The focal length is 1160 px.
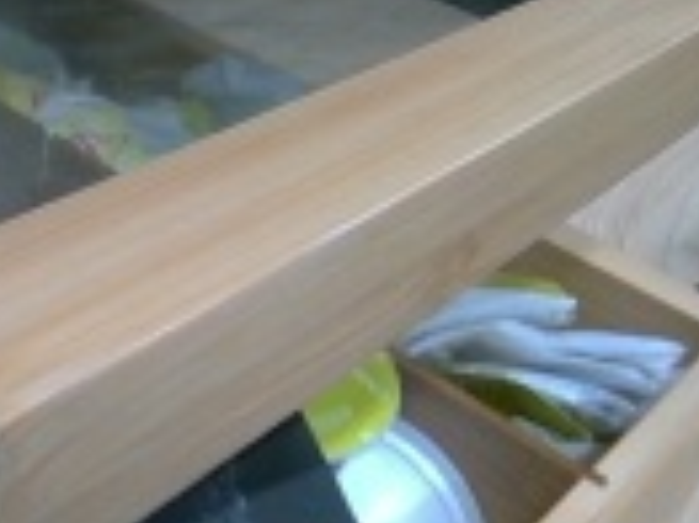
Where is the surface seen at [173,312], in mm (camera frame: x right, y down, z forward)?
(-12, 3, 78)

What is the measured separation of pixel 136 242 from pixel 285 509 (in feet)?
0.077

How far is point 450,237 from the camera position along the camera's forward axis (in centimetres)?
10.6

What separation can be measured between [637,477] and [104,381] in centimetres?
16.6

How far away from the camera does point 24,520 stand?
0.223 ft

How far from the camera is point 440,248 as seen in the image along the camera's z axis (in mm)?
105

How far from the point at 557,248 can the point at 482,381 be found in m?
0.053

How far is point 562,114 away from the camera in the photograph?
124 mm

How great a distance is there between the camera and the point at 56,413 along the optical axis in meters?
0.068

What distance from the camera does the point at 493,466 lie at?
0.743 feet

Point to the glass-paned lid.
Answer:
(8, 338)

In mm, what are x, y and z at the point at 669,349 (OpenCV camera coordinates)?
(64, 19, 261)

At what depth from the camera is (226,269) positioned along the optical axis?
84mm

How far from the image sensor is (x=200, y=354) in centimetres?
7.9
